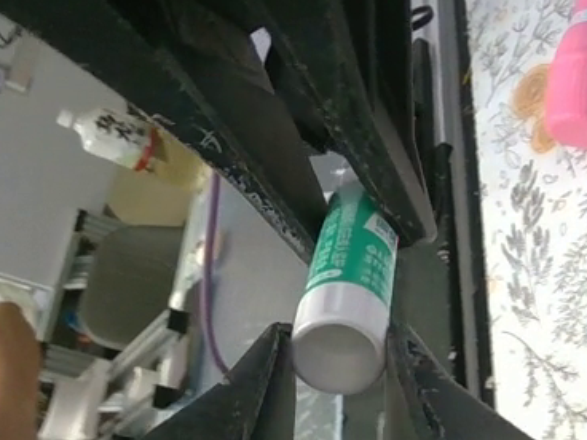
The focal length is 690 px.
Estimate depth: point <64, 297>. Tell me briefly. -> 93.4 in, roughly.
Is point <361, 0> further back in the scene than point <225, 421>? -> yes
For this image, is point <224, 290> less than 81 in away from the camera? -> yes
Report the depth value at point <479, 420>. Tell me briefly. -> Around 3.4 in.
